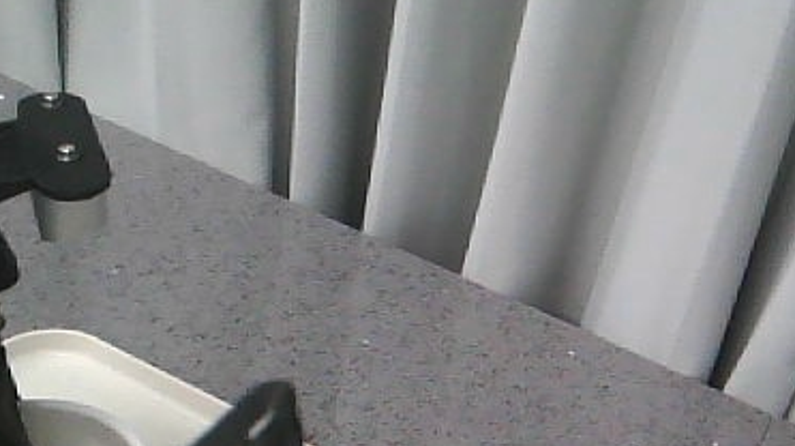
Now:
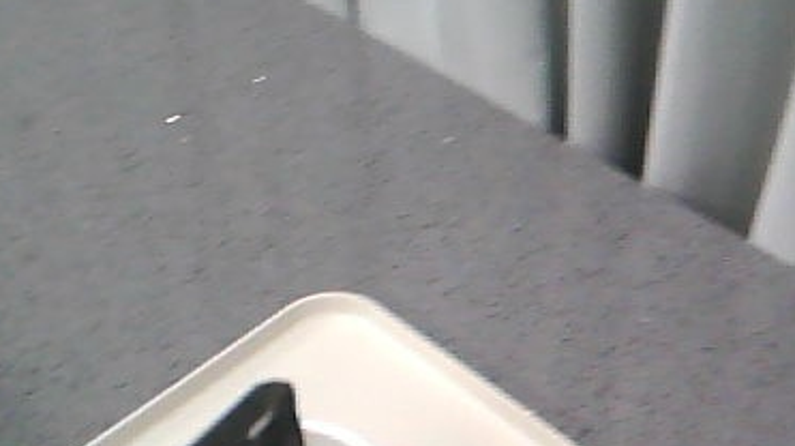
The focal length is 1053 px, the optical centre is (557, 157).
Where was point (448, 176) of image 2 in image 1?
[169, 230]
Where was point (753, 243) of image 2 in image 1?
[464, 277]
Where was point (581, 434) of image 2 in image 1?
[309, 437]
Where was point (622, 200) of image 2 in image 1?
[343, 246]
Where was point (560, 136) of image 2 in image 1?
[281, 194]
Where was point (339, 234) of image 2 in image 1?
[55, 282]
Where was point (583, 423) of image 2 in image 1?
[312, 428]
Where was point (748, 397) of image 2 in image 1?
[463, 398]
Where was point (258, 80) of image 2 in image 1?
out of view
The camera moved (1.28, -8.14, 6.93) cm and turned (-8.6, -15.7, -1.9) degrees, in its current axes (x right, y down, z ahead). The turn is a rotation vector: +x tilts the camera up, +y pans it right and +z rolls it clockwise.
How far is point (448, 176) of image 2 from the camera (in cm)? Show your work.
Same point in image 1: (169, 230)
Lens distortion: small
Without the rotation = (169, 230) rotated by (8.6, 15.7, 1.9) degrees = (474, 64)
Shift in y = 64 - 176 = -112 px
Pixels from centre = 64 - 157 = -93 px
Depth = (focal length * move down - pixels from centre * move ahead) / shift = (1053 * (-8.14) - (-93) * 6.93) / (-112) = (-8571.42 - (-644.49)) / (-112) = -7926.93 / (-112) = 70.8 cm
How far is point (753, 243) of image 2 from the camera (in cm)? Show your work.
Same point in image 1: (464, 277)
Lens distortion: small
Without the rotation = (464, 277) rotated by (8.6, 15.7, 1.9) degrees = (754, 120)
Shift in y = 120 - 243 = -123 px
Pixels from centre = 120 - 157 = -37 px
Depth = (focal length * move down - pixels from centre * move ahead) / shift = (1053 * (-8.14) - (-37) * 6.93) / (-123) = (-8571.42 - (-256.41)) / (-123) = -8315.01 / (-123) = 67.6 cm
